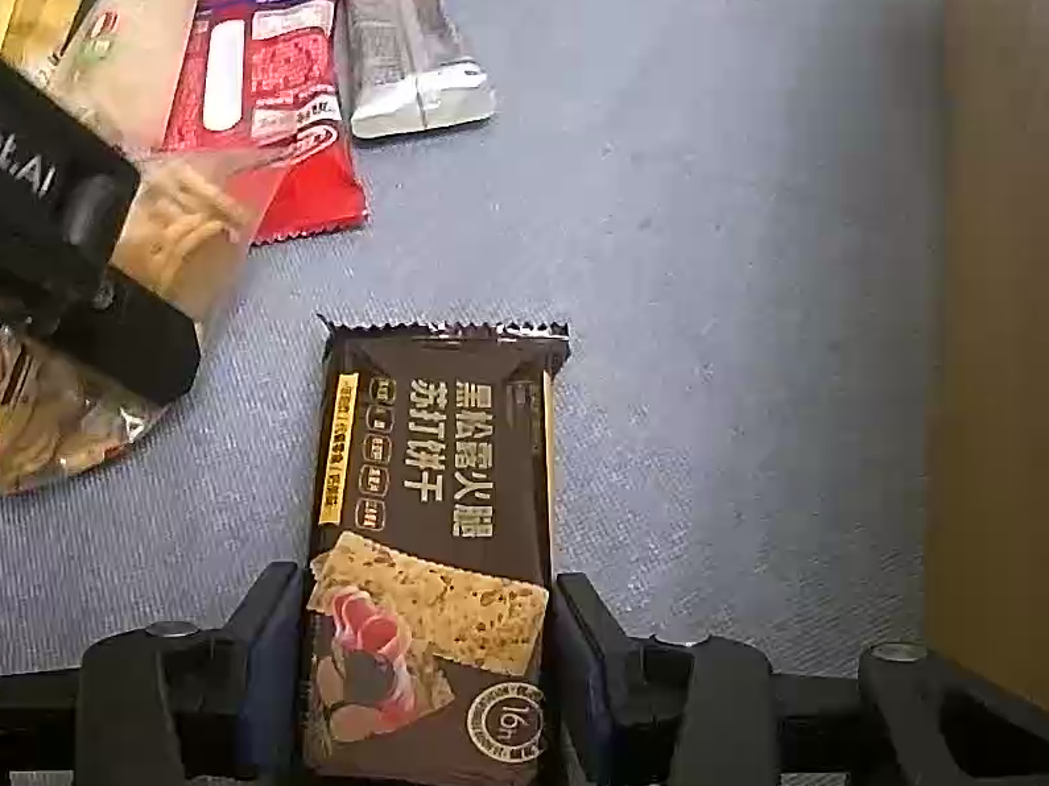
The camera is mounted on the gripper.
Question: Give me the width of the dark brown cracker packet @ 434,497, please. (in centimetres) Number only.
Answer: 3.6

